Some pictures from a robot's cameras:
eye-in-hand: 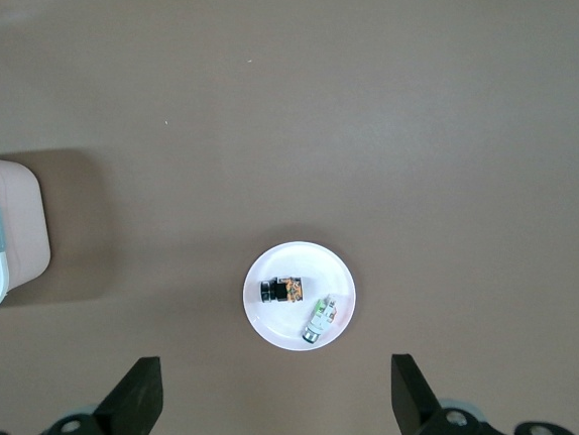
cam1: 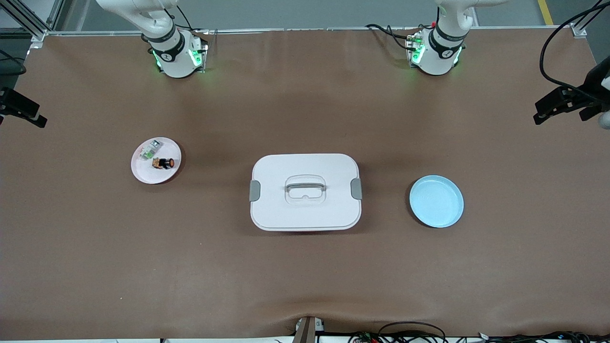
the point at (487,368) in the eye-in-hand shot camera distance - 0.65 m
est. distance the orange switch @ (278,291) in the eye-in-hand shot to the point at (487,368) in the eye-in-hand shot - 0.38 m
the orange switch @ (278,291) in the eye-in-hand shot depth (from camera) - 0.63 m
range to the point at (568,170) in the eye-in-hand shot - 0.61 m
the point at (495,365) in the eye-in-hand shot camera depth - 0.65 m
